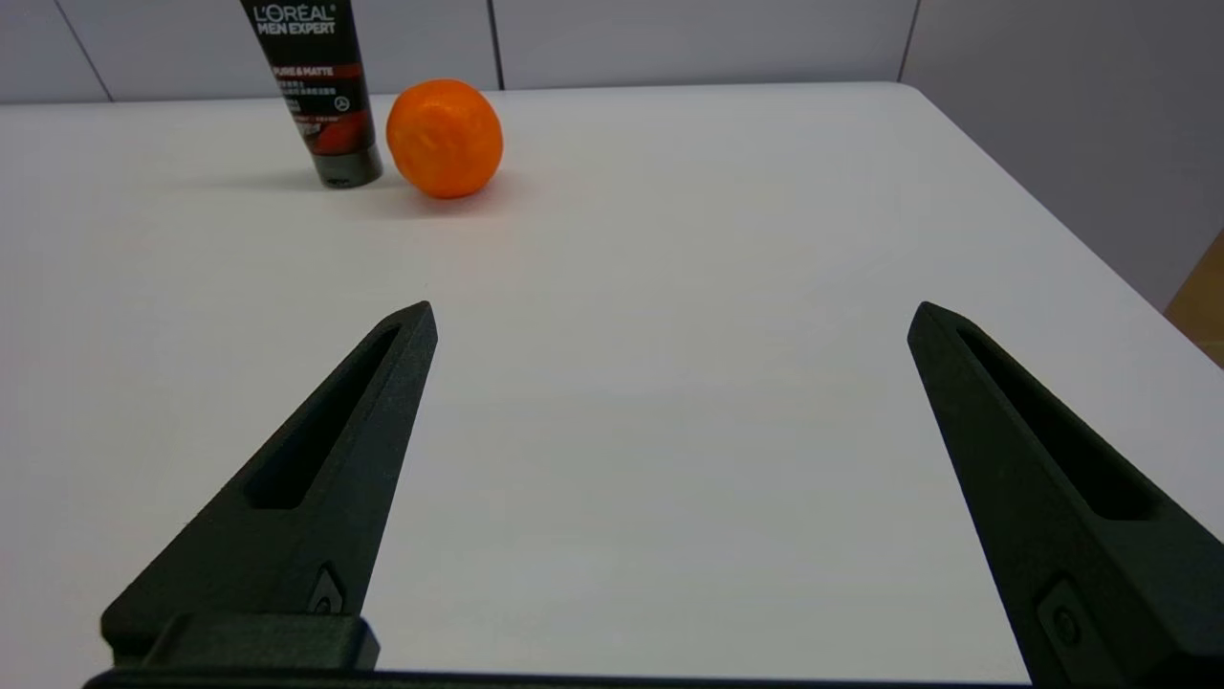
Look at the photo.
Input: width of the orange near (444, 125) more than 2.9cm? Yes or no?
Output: yes
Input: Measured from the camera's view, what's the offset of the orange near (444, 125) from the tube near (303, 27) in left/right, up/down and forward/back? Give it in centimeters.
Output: right: 9cm; down: 6cm; back: 0cm
